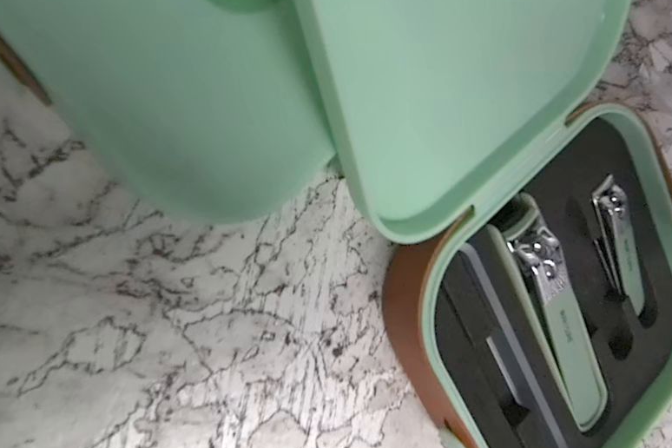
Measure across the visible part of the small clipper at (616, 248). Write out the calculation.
True span ≈ 4.1 cm
Edges: (604, 181), (626, 301)
Apparent span = √((626 − 604)² + (301 − 181)²) = 122 px
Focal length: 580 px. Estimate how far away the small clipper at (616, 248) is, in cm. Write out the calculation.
Depth = focal length × true span / apparent span = 580 × 4.1 / 122 = 19.5 cm
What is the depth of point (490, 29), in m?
0.138
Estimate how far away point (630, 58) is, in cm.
21.1
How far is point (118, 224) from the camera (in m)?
0.132
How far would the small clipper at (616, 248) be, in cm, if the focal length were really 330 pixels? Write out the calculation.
Depth = focal length × true span / apparent span = 330 × 4.1 / 122 = 11.1 cm
